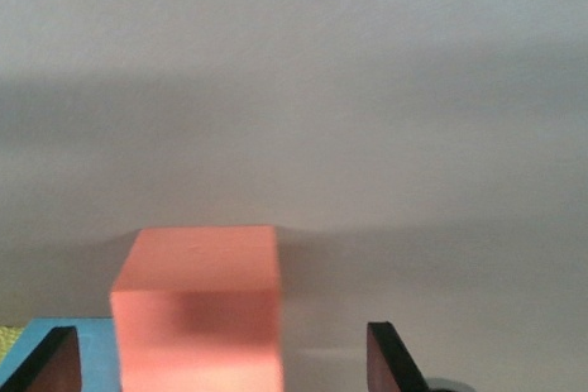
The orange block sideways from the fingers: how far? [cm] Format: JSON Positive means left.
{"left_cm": 1.1}
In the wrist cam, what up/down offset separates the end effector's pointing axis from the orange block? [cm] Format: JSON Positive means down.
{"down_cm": -0.7}
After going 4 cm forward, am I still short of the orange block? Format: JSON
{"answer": false}
